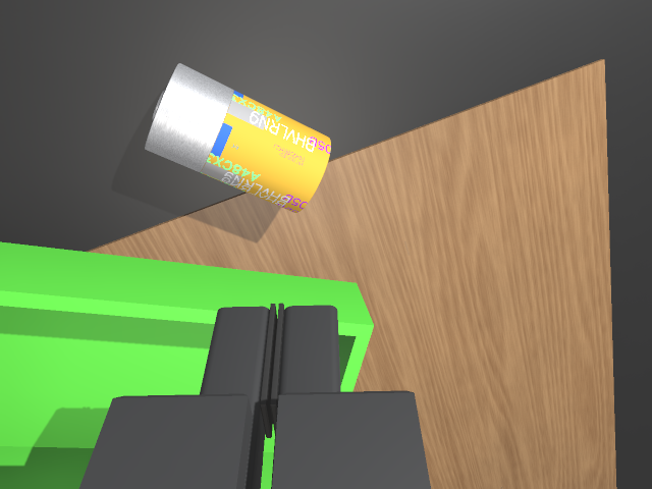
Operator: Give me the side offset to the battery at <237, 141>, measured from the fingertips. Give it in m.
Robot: Left by 0.02 m.
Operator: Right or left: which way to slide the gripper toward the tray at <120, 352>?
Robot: Left.
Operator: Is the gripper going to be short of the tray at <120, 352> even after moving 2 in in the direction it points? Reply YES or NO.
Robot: YES.
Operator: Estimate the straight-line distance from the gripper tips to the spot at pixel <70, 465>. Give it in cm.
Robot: About 21 cm.
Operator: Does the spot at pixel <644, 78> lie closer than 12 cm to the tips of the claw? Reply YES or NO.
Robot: NO.
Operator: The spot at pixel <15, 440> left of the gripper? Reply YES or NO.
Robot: YES.
